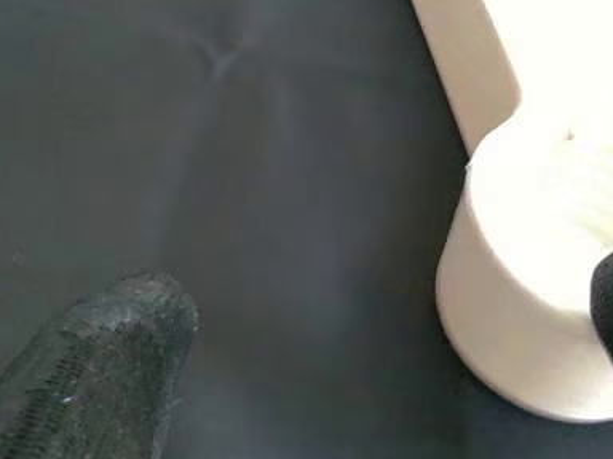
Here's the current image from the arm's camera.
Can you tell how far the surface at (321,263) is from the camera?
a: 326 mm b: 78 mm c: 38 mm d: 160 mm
d
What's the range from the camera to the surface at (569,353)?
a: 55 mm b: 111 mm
b
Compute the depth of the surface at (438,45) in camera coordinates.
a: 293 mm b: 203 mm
b
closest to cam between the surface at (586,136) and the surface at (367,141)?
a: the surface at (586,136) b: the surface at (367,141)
a
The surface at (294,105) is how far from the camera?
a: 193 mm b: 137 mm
a
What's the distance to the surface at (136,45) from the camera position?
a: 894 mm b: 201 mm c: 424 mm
b
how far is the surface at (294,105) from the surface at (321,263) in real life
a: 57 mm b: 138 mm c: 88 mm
a
